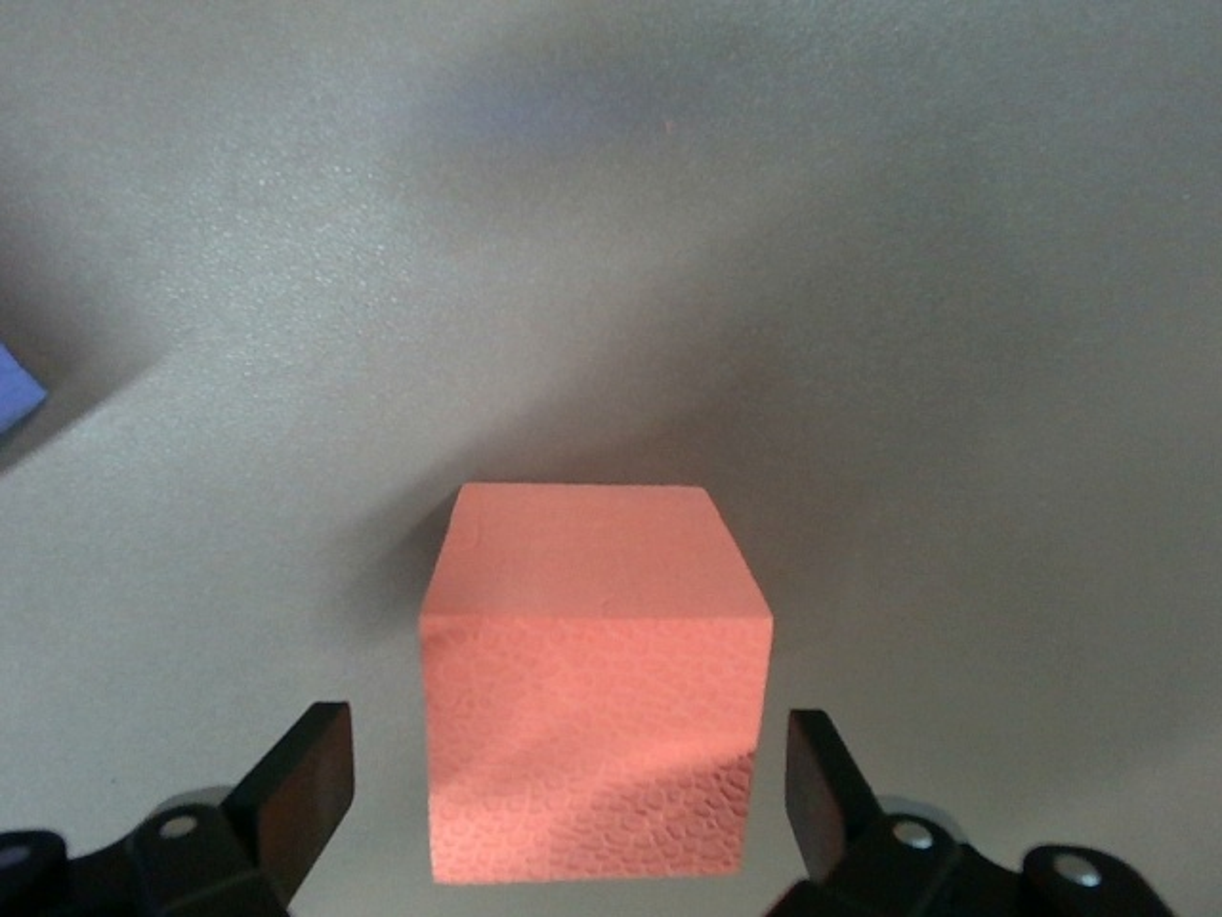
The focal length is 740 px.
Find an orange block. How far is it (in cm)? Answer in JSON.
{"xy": [596, 621], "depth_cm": 11.9}
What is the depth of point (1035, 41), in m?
0.154
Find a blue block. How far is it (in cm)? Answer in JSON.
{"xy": [23, 392], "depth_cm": 15.6}
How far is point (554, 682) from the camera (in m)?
0.122
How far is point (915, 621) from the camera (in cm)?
20.2
